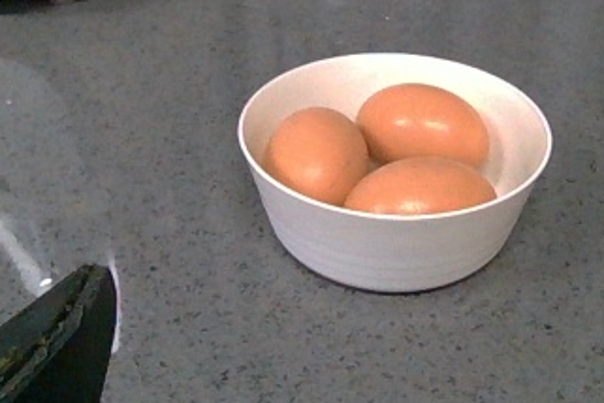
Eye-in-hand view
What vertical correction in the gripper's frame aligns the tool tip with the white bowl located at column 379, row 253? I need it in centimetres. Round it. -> It's 9 cm down.
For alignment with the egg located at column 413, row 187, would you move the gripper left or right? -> Right, I think.
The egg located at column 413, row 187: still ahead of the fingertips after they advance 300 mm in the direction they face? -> nope
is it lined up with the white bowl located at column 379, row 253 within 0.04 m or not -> nope
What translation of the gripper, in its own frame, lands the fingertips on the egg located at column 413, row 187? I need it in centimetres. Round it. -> Shift 1 cm right, 8 cm down and 13 cm forward.
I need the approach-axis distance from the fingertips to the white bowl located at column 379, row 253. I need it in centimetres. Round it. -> Roughly 12 cm.
